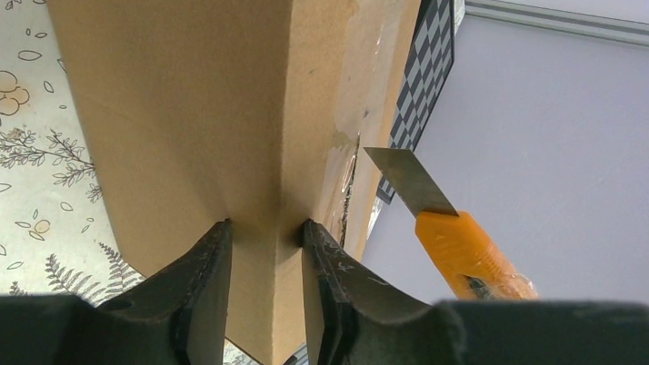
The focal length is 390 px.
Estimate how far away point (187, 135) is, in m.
0.14
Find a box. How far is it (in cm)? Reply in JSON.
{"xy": [227, 64], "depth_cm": 10.9}
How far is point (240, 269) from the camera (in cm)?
15.7
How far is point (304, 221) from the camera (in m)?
0.14
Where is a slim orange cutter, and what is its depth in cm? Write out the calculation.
Location: (479, 272)
Edge pixels: (424, 246), (463, 211)
Size in pixels = sqrt((463 - 424)^2 + (246 - 211)^2) = 52 px
Physical size ≈ 1.9 cm
Distance from the camera = focal length * physical size / size in pixels = 390 * 1.9 / 52 = 14.2 cm
